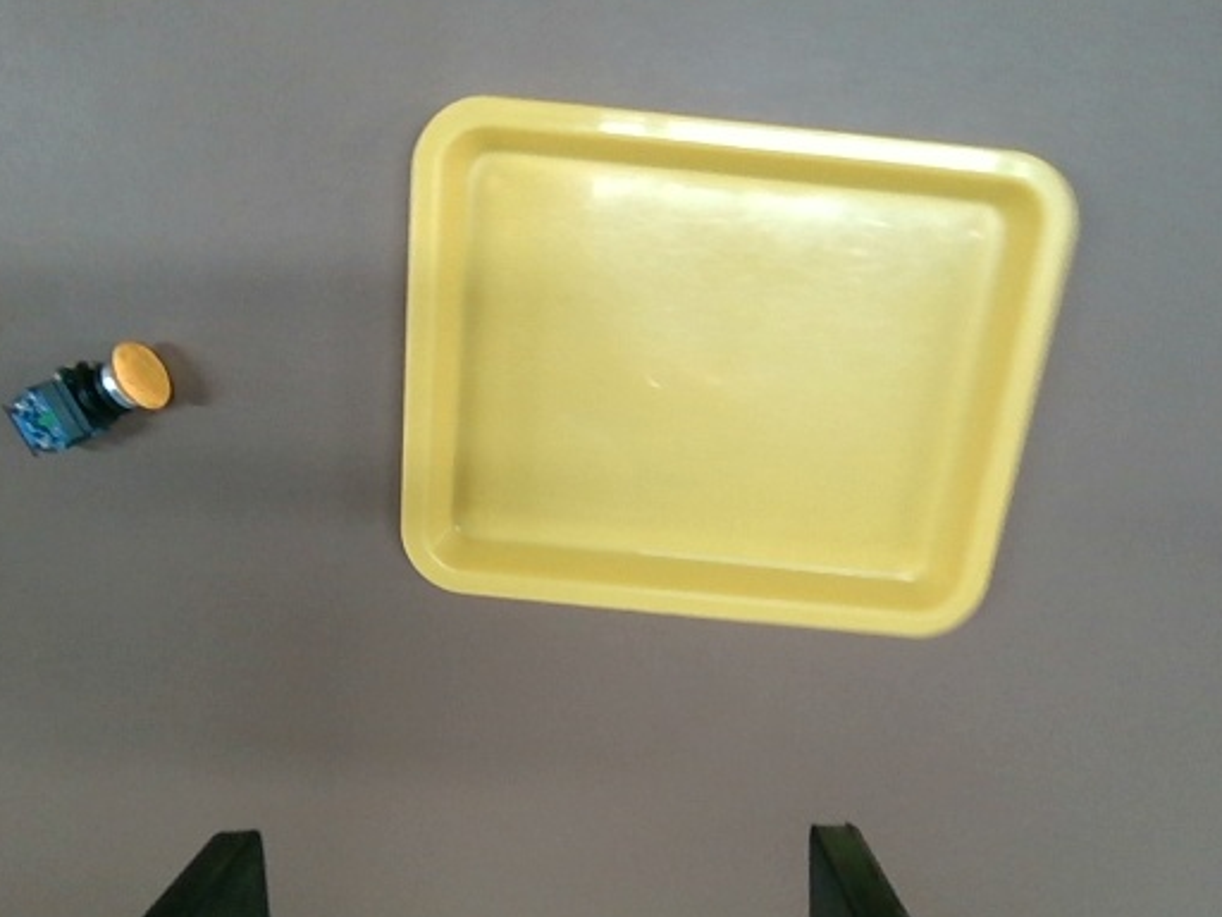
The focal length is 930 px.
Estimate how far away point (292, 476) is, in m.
0.54
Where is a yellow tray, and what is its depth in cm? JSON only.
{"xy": [712, 134], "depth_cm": 45.4}
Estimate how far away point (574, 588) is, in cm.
52.7
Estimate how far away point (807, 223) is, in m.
0.49
